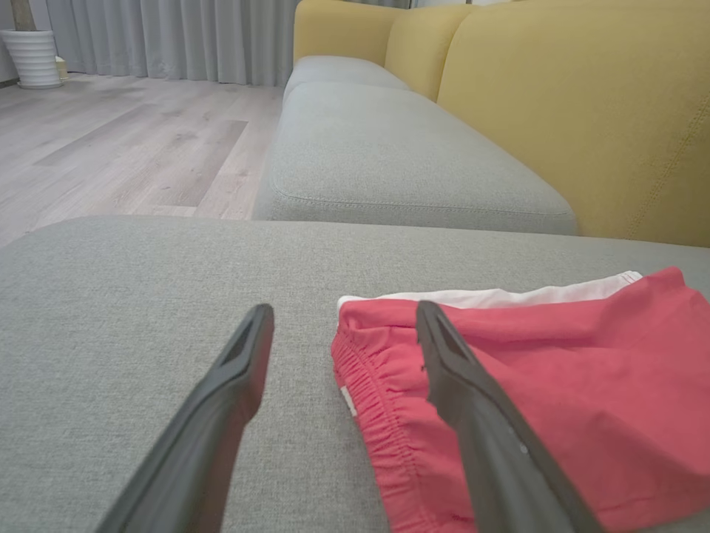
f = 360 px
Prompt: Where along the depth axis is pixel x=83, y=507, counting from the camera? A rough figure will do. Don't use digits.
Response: Fifteen centimetres

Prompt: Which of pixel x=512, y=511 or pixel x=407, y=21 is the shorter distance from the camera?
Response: Pixel x=512, y=511

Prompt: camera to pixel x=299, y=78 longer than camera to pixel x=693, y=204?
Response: Yes

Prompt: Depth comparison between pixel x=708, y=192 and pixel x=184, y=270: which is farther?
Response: Pixel x=708, y=192

